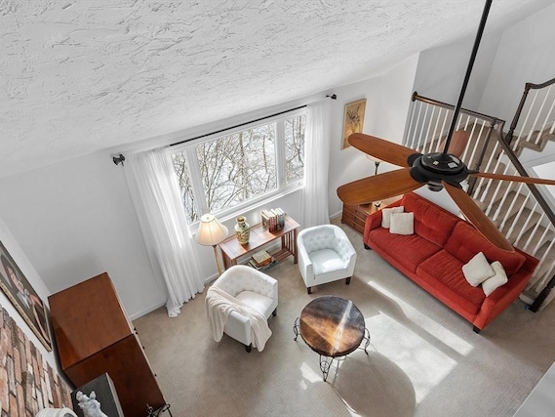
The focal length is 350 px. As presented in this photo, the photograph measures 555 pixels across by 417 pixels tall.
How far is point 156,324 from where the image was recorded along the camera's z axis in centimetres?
398

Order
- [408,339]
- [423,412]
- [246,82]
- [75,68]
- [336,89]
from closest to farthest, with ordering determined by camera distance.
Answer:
[75,68] → [246,82] → [423,412] → [408,339] → [336,89]

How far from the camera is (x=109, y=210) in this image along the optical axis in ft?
11.0

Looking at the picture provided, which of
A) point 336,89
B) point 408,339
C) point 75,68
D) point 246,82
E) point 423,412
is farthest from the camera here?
point 336,89

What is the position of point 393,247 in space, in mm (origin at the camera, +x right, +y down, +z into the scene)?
(1450, 487, 4326)

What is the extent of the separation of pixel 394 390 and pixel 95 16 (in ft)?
11.8

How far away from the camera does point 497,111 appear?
5.48m

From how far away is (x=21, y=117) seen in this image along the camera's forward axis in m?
1.37

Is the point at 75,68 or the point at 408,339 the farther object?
the point at 408,339

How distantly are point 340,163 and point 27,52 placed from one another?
174 inches

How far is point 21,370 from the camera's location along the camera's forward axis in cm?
164

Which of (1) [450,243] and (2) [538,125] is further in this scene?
(2) [538,125]

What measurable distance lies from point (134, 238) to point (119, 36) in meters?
2.87

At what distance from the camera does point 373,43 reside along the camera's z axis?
8.30 ft

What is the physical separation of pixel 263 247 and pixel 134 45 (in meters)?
3.64

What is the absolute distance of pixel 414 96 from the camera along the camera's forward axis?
4.57 meters

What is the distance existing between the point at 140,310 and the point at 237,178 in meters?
1.88

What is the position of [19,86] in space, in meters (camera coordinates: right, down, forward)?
(-0.80, -0.38, 1.11)

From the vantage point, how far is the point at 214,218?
146 inches

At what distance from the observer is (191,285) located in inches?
164

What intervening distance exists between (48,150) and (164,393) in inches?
95.0

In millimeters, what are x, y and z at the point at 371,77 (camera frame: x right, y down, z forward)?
(1245, -1734, 4609)

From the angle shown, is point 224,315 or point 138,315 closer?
point 224,315
